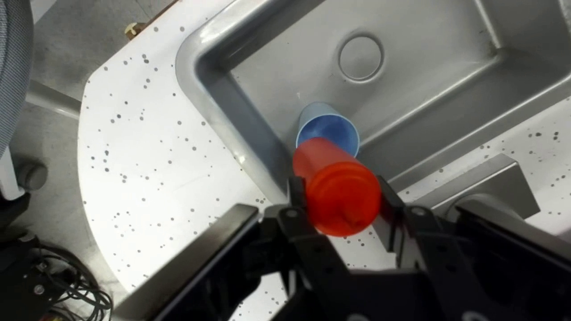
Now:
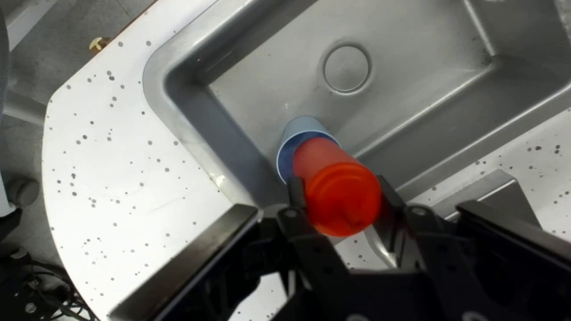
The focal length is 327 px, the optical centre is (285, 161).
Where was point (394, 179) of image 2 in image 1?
[403, 163]
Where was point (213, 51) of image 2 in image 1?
[237, 39]
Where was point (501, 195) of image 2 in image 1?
[503, 177]
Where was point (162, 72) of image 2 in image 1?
[193, 56]
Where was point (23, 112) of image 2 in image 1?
[34, 96]
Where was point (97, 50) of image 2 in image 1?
[132, 34]
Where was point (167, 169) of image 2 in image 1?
[194, 148]
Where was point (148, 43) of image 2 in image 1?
[181, 28]
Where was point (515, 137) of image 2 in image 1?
[516, 123]
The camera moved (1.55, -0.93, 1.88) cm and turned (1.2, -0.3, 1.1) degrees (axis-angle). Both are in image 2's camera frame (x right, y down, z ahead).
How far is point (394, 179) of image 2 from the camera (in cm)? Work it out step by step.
In image 1: (403, 163)
Lens distortion: small
Corrected for the turn = (403, 163) rotated by (-1.2, 0.3, -1.1) degrees = (405, 168)
Parallax in x = 405 − 394 = 11 px
Pixels from centre = 405 − 285 = 120 px
Depth = (focal length × move right − pixels from centre × move ahead) / parallax = (327 × 1.55 − 120 × 1.88) / 11 = (506.85 − 225.6) / 11 = 281.25 / 11 = 25.6 cm
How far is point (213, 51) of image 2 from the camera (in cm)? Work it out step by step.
In image 1: (237, 39)
Lens distortion: small
Corrected for the turn = (237, 39) rotated by (-1.2, 0.3, -1.1) degrees = (237, 48)
Parallax in x = 237 − 213 = 24 px
Pixels from centre = 237 − 285 = -48 px
Depth = (focal length × move right − pixels from centre × move ahead) / parallax = (327 × 1.55 − (-48) × 1.88) / 24 = (506.85 − (-90.24)) / 24 = 597.09 / 24 = 24.9 cm
